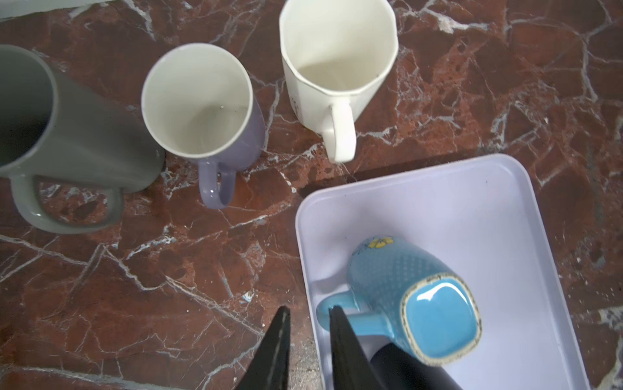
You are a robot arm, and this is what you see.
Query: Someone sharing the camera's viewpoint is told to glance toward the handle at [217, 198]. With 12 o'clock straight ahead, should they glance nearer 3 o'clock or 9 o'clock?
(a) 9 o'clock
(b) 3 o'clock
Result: (a)
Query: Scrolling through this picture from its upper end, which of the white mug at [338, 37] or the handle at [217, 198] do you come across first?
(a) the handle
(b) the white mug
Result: (b)
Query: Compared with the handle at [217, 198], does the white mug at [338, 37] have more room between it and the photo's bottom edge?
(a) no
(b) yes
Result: (b)
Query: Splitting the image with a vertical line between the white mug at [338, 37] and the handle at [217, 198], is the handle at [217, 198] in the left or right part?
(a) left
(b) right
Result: (a)
